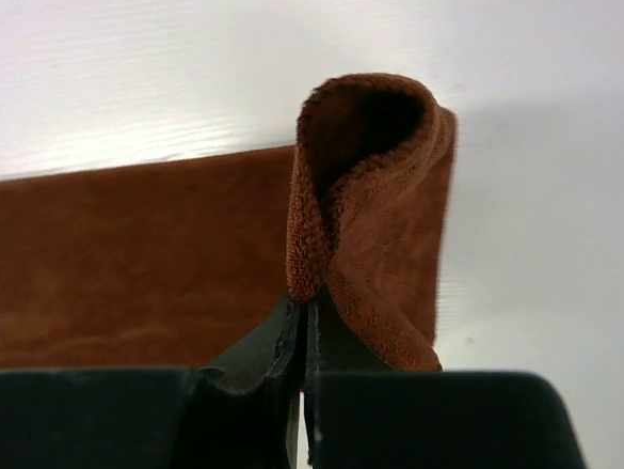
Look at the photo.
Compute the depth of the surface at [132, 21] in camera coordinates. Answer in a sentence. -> I'd say 0.260 m.
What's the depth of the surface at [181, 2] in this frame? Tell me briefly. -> Looks like 0.258 m.
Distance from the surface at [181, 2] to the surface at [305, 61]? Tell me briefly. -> About 0.082 m apart.
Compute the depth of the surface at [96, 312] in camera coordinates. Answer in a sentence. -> I'd estimate 0.292 m.
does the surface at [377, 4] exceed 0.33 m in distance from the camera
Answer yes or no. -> No.
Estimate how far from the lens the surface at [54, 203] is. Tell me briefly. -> 0.280 m, roughly.
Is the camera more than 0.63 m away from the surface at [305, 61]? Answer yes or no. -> No.
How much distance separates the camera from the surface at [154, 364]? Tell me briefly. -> Close to 0.294 m.
